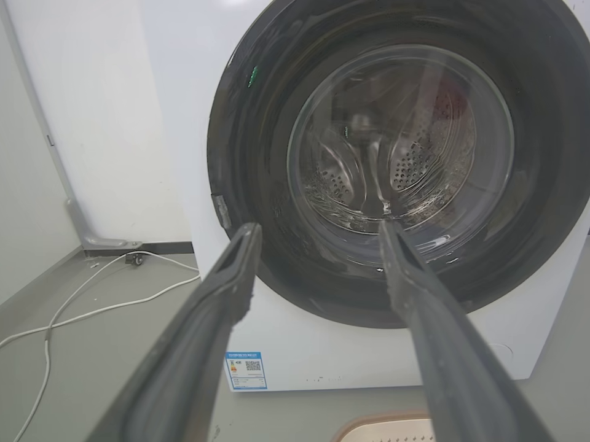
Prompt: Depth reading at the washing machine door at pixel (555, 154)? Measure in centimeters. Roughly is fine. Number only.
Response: 33

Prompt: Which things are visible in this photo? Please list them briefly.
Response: Washing machine, white cable, printed label, gripper fingers, floor, part of a perforated item

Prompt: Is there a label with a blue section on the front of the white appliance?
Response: Yes, there is a label with a blue section on the lower front of the appliance.

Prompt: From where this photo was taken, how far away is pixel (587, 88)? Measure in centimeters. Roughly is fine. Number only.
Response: 29

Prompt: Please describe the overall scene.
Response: A white front-loading washing machine with a dark, round door stands on a grey floor. Two dark gripper fingers extend into the foreground, and a white cable runs across the floor on the left. Part of a light-coloured, perforated item is visible at the bottom edge.

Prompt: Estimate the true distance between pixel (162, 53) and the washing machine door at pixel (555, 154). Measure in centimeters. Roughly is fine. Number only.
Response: 49

